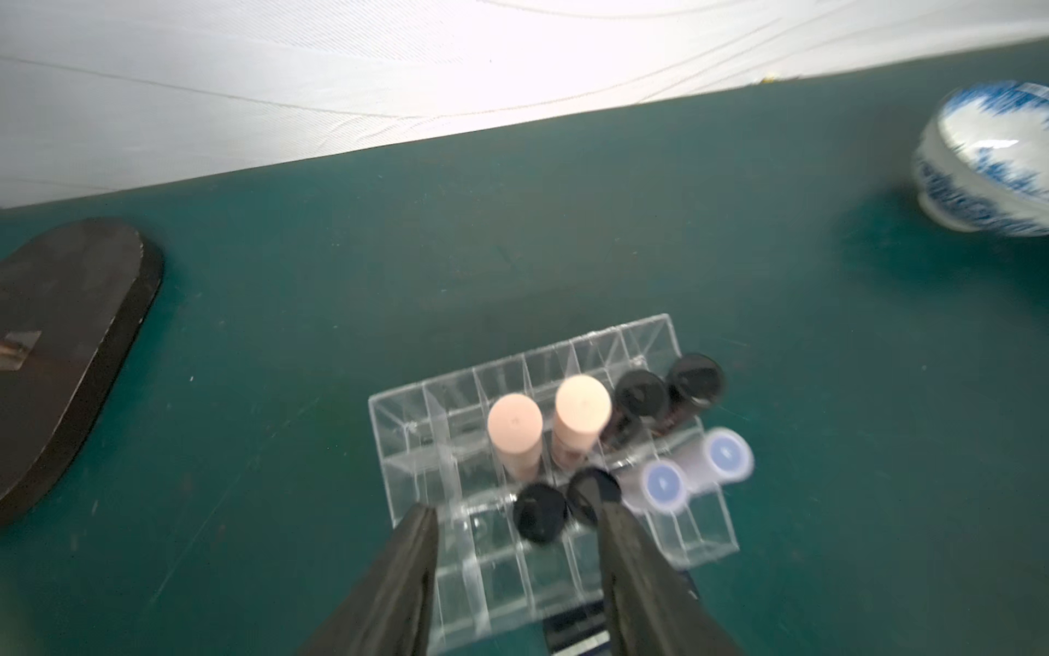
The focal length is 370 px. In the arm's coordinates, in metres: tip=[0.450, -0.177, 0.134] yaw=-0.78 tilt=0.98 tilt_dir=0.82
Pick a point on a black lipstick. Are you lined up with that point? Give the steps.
Black lipstick: at (539, 514)
Going straight down, the gripper lands at: (524, 528)
Gap right in the picture ≈ 0.005 m
Gap up in the picture ≈ 0.005 m
Picture right, in the arm's axes = (cos(yaw), sin(yaw)) = (cos(-0.78), sin(-0.78)) = (0.711, -0.703)
Picture up, in the arm's axes = (-sin(yaw), cos(yaw)) = (0.703, 0.711)
Move = gap right × picture right + gap up × picture up = 0.005 × (0.711, -0.703) + 0.005 × (0.703, 0.711) = (0.007, 0.000) m
New position = tip + move = (0.450, -0.177) + (0.007, 0.000) = (0.457, -0.177) m
Distance to move = √(0.007² + 0.000²) = 0.007 m
Lined up (within 0.02 m)? 0.007 < 0.02, so yes
